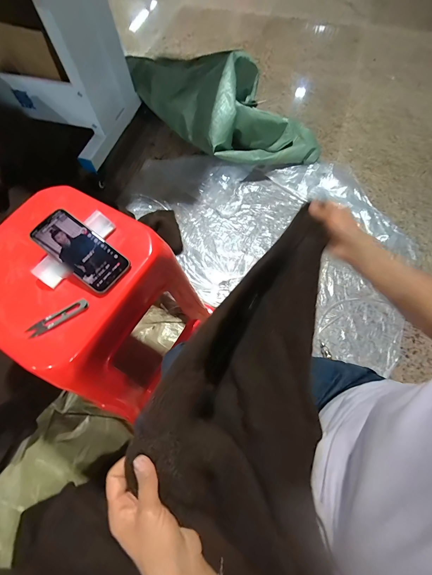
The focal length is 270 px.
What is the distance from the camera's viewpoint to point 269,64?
1.61m

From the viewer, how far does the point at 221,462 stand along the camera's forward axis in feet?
1.11

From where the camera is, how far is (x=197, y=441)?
0.34 meters

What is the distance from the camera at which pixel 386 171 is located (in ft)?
4.01

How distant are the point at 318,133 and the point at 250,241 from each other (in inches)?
25.95

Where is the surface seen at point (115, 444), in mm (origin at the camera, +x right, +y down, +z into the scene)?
(-299, 470, 820)

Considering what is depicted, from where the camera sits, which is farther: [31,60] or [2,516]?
[31,60]

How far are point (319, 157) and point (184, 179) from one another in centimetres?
60.1

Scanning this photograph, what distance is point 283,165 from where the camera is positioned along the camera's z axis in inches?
47.24

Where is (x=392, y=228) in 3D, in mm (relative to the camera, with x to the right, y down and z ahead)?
(701, -233, 1090)

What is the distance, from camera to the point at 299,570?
1.185 feet

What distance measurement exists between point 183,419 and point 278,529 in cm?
20.1

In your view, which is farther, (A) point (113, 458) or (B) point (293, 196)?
(B) point (293, 196)

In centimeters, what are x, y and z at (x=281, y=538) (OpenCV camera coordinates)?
(8.5, 33.1, 36.1)

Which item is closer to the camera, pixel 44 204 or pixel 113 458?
pixel 44 204

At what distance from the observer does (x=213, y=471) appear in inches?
12.84

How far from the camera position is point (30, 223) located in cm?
52.1

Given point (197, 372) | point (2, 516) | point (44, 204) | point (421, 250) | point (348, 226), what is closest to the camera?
point (197, 372)

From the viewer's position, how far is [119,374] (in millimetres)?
541

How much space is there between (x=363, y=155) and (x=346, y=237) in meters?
1.09

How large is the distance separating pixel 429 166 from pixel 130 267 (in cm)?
144.5

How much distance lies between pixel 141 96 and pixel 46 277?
4.116 feet

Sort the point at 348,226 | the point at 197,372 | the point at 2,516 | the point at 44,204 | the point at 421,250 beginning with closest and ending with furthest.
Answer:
the point at 197,372 < the point at 348,226 < the point at 44,204 < the point at 2,516 < the point at 421,250
